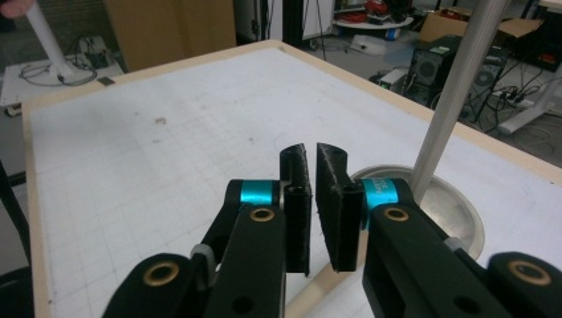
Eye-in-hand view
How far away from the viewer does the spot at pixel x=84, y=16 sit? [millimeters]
2091
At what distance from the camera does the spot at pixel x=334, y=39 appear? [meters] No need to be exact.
2.63
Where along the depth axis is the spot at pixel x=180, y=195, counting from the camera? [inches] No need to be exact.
13
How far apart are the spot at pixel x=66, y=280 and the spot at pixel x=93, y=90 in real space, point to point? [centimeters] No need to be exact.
42
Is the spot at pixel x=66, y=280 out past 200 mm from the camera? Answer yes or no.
Yes.
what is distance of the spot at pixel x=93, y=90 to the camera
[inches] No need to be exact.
22
